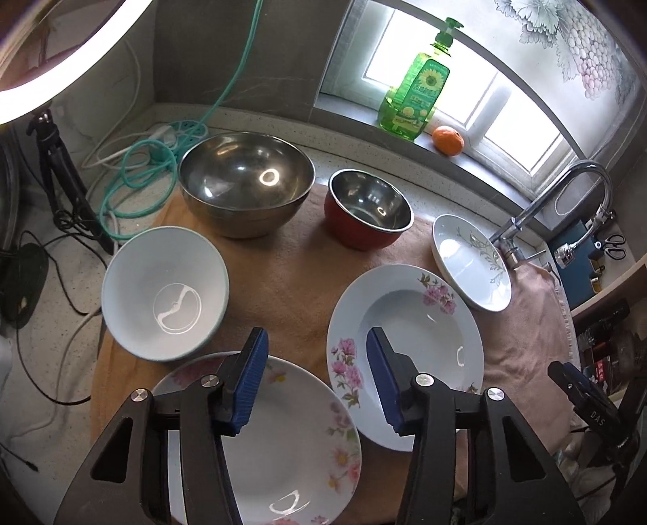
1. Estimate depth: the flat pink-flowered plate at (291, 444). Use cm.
roughly 17cm
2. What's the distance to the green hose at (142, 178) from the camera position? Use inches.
roughly 12in
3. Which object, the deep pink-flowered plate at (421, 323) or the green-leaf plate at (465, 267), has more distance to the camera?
the green-leaf plate
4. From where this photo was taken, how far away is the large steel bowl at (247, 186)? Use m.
roughly 0.27m
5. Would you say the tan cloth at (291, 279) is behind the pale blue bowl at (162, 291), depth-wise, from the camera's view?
yes
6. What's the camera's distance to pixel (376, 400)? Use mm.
roughly 199mm
